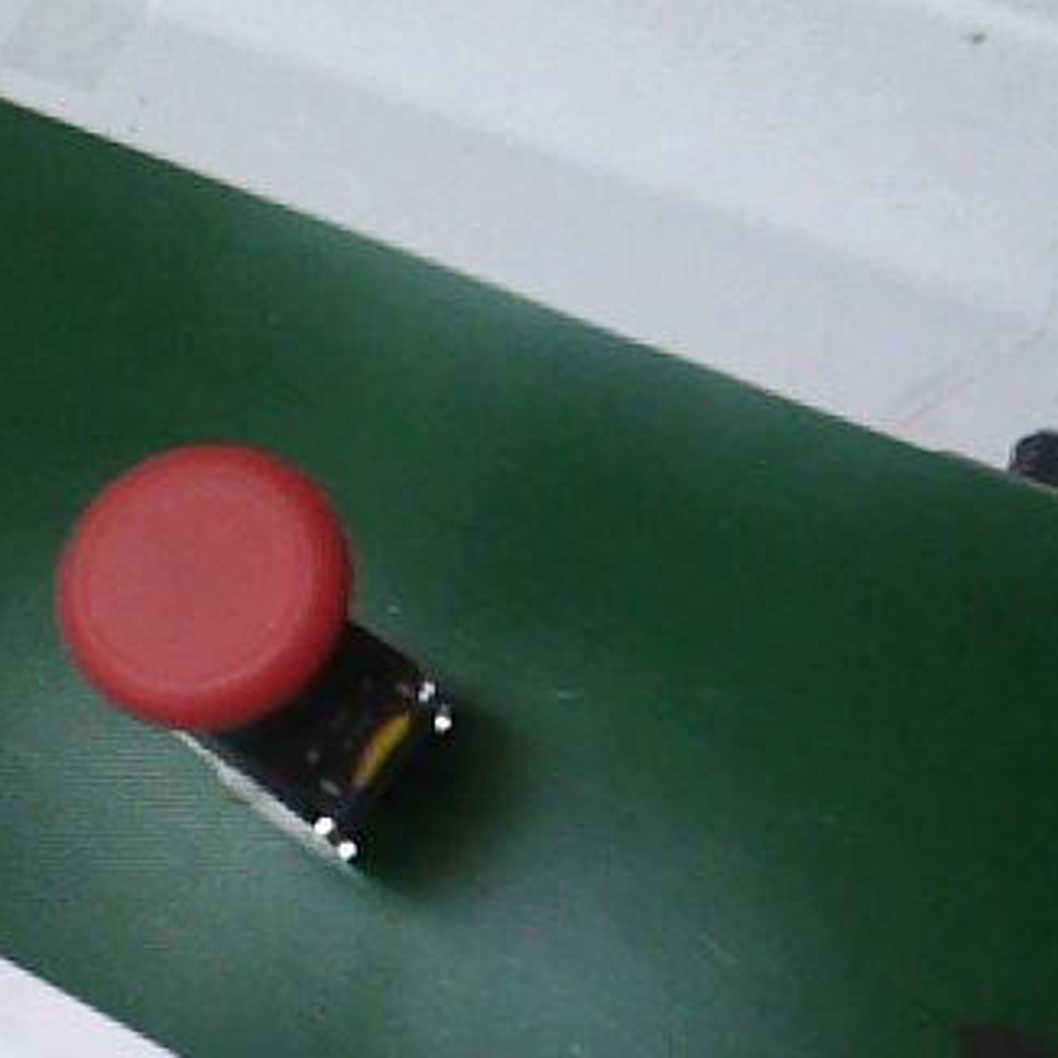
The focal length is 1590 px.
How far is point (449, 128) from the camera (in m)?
0.39
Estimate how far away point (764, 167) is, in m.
0.37
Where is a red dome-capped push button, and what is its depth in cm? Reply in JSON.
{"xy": [206, 576], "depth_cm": 18.7}
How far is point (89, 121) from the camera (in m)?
0.40
